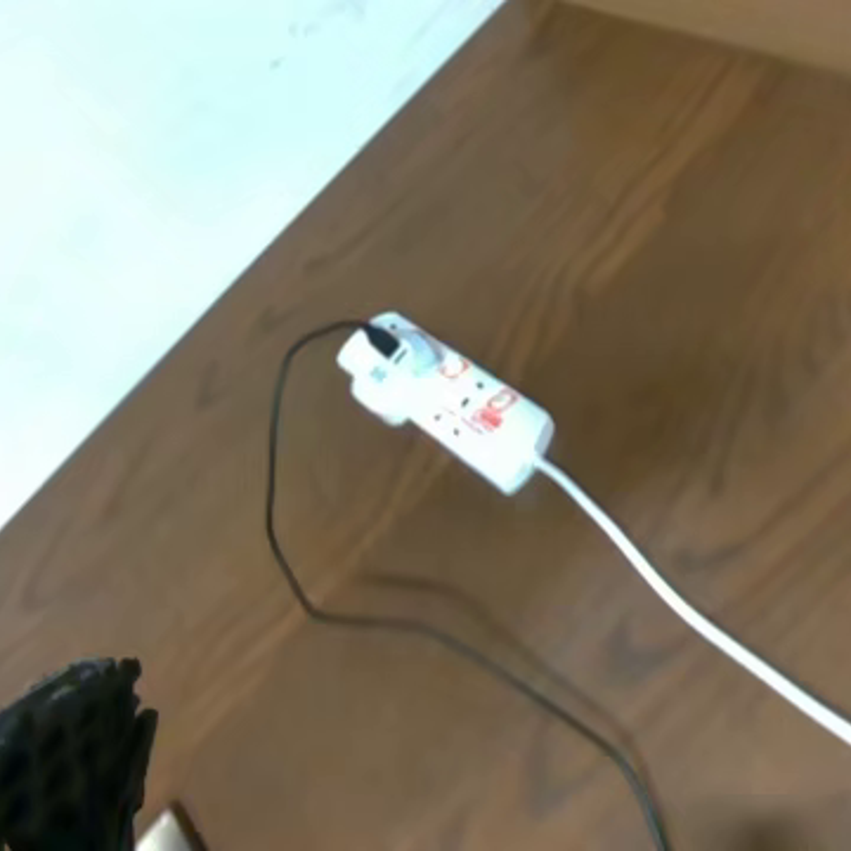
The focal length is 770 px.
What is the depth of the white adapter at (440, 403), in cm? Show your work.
True size ≈ 6.6 cm
Opposite edges: (423, 431), (469, 360)
Size in the image = √((469 − 423)² + (431 − 360)²) = 85 px
Distance from the camera = focal length × true size ÷ size in the image = 770 × 6.6 ÷ 85 = 59.8 cm
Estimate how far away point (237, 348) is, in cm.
73.5
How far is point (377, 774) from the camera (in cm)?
50.4
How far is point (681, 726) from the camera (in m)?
0.45
